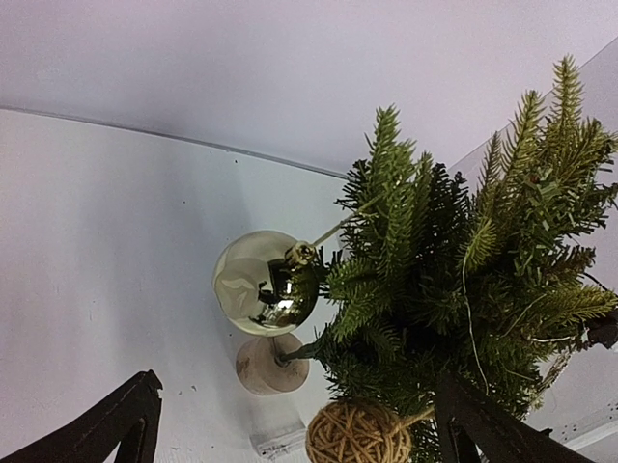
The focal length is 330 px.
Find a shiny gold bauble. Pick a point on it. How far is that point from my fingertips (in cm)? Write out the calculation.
Where the fingertips would meet: pixel (299, 395), depth: about 9.3 cm
Shiny gold bauble: pixel (265, 279), depth: about 15.5 cm
Ahead = object depth - fingertip depth = 15.5 - 9.3 = 6.2 cm
Right of the fingertips: about -1.6 cm
Down from the fingertips: about -2.7 cm
Straight-line distance = sqrt(ahead^2 + right^2 + down^2) = sqrt(6.2^2 + (-1.6)^2 + (-2.7)^2) = 6.9 cm
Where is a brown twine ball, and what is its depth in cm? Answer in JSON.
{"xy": [351, 431], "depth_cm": 13.5}
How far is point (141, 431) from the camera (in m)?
0.078
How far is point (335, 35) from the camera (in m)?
0.425
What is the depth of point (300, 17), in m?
0.386
